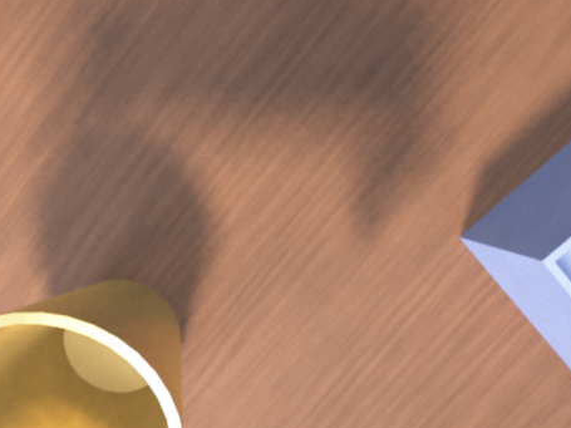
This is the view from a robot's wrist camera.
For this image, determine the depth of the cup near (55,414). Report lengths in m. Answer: about 0.179 m
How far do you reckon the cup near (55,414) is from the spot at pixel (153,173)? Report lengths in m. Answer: about 0.109 m
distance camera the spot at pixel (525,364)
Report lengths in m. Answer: about 0.231 m
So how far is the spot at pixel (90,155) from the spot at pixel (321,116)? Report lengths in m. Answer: about 0.103 m
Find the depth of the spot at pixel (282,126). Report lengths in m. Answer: about 0.210 m
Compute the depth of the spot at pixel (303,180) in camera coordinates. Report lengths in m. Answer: about 0.213 m
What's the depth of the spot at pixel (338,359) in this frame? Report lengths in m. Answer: about 0.222 m
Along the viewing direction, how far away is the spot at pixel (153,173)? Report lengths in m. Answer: about 0.206 m
